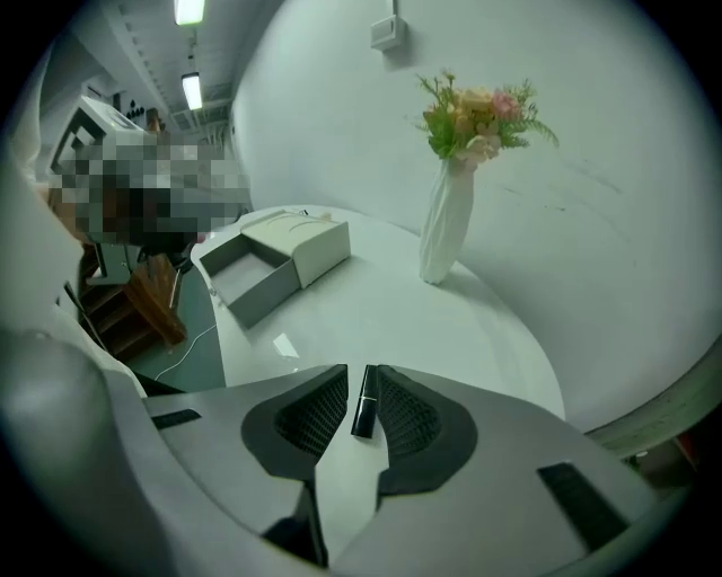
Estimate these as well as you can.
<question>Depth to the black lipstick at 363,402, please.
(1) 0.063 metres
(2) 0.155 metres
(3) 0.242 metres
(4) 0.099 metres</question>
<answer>(2)</answer>
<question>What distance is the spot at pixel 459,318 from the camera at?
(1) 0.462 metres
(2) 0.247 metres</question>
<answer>(2)</answer>
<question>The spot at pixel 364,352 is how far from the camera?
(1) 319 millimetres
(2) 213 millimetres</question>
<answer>(2)</answer>
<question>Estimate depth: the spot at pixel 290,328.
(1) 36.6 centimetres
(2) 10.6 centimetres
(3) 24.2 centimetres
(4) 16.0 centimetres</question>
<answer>(3)</answer>
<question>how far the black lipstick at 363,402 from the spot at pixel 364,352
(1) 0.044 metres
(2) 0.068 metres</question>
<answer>(2)</answer>
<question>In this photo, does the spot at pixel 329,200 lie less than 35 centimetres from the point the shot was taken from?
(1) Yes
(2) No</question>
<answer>(2)</answer>
